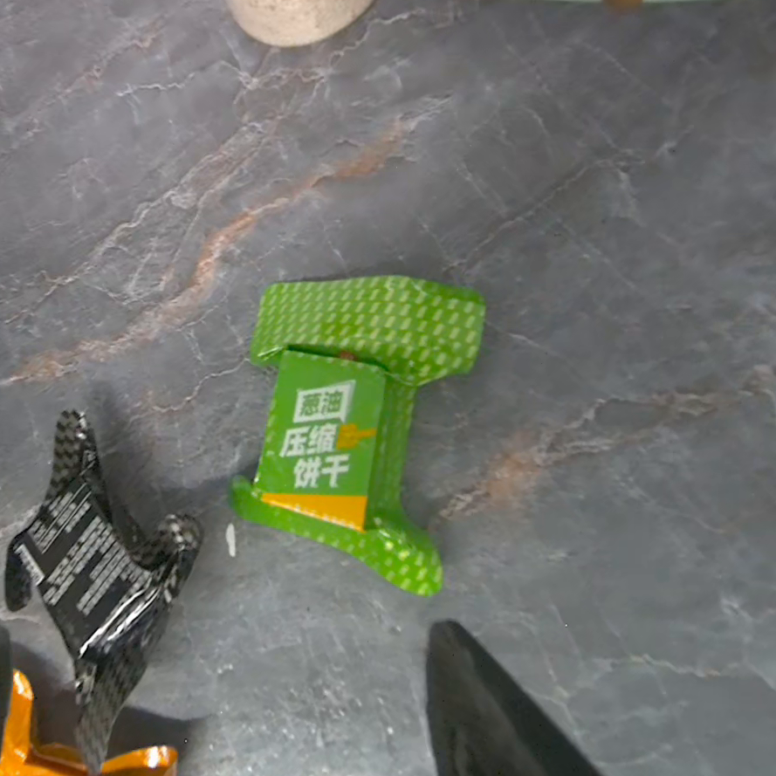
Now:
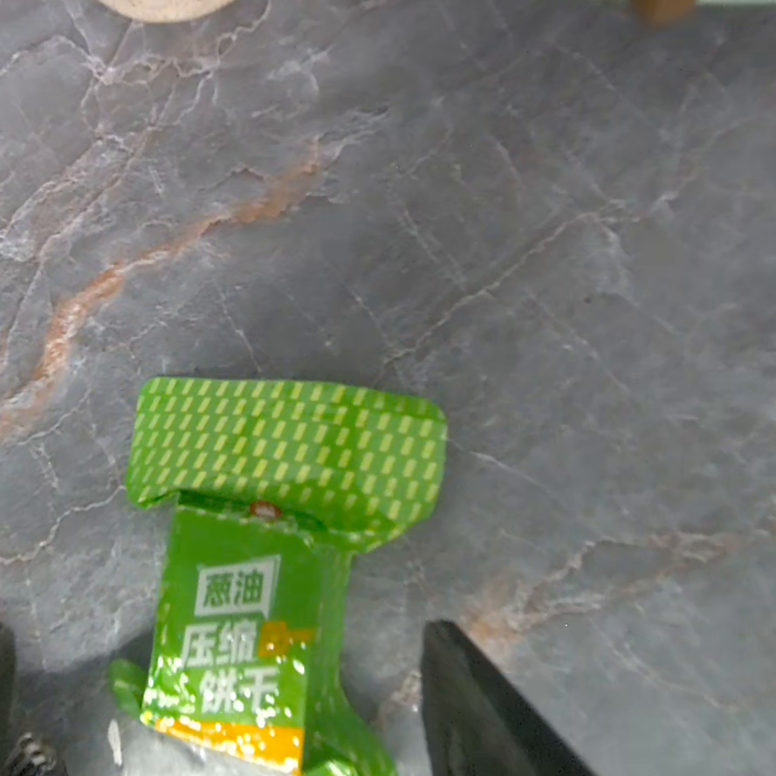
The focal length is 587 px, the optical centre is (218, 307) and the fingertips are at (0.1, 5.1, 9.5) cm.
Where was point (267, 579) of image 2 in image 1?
[345, 396]
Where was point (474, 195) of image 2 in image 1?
[515, 151]
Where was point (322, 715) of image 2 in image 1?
[383, 509]
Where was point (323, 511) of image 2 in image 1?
[388, 359]
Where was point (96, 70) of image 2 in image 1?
[245, 80]
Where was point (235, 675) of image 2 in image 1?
[319, 461]
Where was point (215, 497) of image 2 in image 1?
[311, 348]
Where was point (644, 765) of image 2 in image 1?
[645, 573]
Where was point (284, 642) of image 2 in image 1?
[355, 438]
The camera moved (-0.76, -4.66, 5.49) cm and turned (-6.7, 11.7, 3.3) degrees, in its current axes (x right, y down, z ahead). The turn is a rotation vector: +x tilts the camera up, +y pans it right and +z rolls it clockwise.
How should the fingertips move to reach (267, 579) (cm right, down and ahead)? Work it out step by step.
Match in image 1: (345, 396)
Lens distortion: small
Corrected for the turn = (345, 396) rotated by (6.7, -11.7, -3.3) degrees = (225, 321)
Parallax in y = 321 - 579 = -258 px
Pixels from centre = 321 - 307 = 14 px
Depth = (focal length * move down - pixels from centre * move ahead) / parallax = (587 * (-4.66) - 14 * 5.49) / (-258) = (-2735.42 - 76.86) / (-258) = -2812.28 / (-258) = 10.9 cm
Right of the camera ≈ 0.9 cm
Down from the camera ≈ 4.7 cm
Offset = (right, down, depth) - fingertips = (0.9, 4.7, 10.9) - (0.1, 5.1, 9.5) = (0.8, -0.4, 1.4) cm
Would closing now pinch that exact spot? maybe
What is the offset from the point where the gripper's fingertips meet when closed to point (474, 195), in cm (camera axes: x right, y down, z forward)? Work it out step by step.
Match in image 1: (515, 151)
Lens distortion: small
Corrected for the turn = (515, 151) rotated by (6.7, -11.7, -3.3) degrees = (374, 77)
Parallax in y = 77 - 195 = -118 px
Pixels from centre = 77 - 307 = -230 px
Depth = (focal length * move down - pixels from centre * move ahead) / parallax = (587 * (-4.66) - (-230) * 5.49) / (-118) = (-2735.42 - (-1262.7)) / (-118) = -1472.72 / (-118) = 12.5 cm
Right of the camera ≈ 5.5 cm
Down from the camera ≈ -2.2 cm
Offset = (right, down, depth) - fingertips = (5.5, -2.2, 12.5) - (0.1, 5.1, 9.5) = (5.4, -7.3, 3.0) cm
Would closing now pinch that exact spot? no
